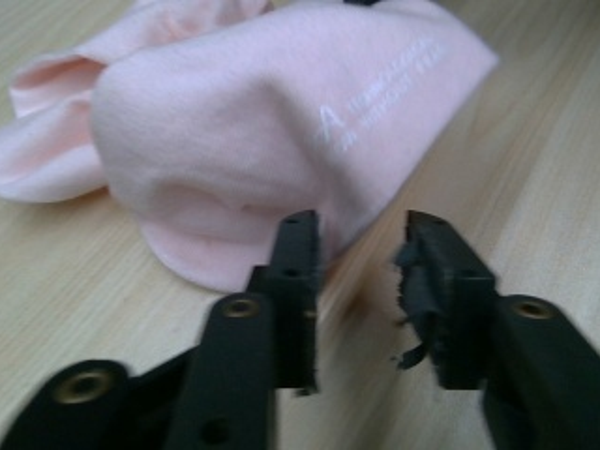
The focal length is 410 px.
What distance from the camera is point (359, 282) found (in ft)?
0.404

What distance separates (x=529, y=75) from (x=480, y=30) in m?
0.032

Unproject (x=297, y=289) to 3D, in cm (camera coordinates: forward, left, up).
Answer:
(7.3, 0.0, -1.2)

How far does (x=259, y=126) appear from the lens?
102 mm

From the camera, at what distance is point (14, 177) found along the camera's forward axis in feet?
0.459

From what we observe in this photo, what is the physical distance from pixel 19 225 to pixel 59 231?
0.016 m

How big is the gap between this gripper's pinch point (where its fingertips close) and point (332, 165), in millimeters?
26

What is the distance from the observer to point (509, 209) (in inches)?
5.04

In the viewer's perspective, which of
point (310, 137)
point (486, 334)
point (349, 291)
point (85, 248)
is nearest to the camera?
point (486, 334)

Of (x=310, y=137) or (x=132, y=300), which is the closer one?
(x=310, y=137)

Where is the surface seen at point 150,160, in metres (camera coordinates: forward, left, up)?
(0.106, 0.038, 0.017)

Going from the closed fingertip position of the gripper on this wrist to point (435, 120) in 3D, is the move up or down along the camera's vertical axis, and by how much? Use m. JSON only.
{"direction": "up", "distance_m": 0.035}

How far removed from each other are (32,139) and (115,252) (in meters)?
0.049

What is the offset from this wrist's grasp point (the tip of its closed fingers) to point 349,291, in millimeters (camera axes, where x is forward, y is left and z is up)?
(9, 2, -12)

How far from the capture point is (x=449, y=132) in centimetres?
14.6

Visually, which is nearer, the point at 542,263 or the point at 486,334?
the point at 486,334

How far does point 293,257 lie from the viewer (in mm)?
80

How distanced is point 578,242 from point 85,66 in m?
0.182

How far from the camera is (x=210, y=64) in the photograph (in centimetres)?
9.7

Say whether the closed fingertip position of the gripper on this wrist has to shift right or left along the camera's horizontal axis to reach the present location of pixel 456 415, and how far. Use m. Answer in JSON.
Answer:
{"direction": "right", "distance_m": 0.023}

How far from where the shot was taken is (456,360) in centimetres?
7.5

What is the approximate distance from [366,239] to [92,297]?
8.9 cm

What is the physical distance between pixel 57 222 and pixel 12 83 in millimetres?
68

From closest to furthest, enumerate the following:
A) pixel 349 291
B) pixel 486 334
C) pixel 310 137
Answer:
pixel 486 334 < pixel 310 137 < pixel 349 291

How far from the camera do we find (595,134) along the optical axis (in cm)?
13.7

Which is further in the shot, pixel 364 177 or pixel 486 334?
pixel 364 177

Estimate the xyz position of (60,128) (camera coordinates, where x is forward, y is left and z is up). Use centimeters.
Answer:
(14.7, 8.3, 3.4)
